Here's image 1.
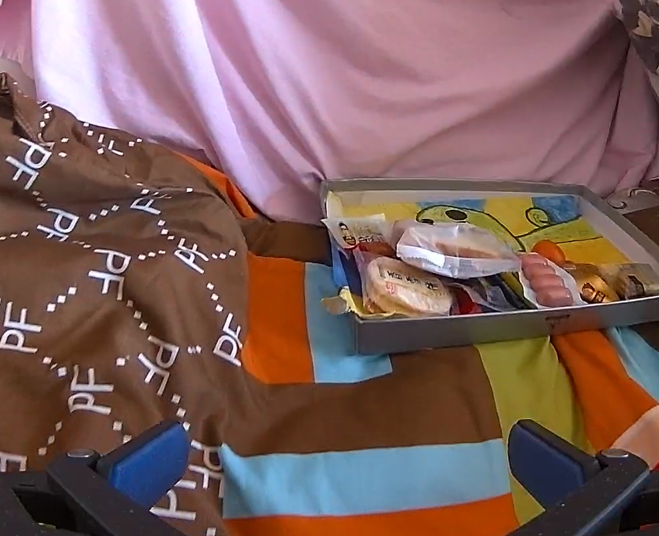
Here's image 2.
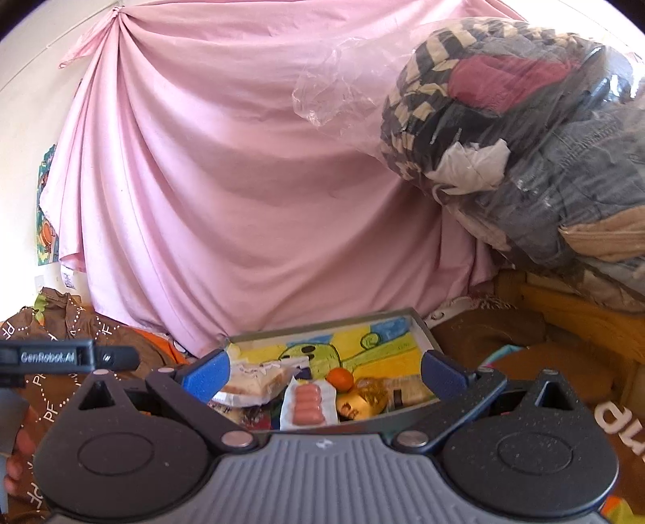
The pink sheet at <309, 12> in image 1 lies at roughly 0.502 m from the camera.
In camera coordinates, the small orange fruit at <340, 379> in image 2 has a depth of 0.370 m.
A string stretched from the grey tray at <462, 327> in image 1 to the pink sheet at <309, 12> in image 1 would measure 0.377 m.
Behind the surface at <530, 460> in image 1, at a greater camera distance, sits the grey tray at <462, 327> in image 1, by 0.251 m.
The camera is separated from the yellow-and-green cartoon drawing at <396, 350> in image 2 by 0.450 m.
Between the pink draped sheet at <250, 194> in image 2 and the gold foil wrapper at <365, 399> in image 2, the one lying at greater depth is the pink draped sheet.
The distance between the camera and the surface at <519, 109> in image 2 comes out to 0.232 m.
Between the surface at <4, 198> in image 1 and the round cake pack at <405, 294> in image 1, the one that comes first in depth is the surface at <4, 198> in image 1.
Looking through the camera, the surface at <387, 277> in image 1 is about 0.381 m away.
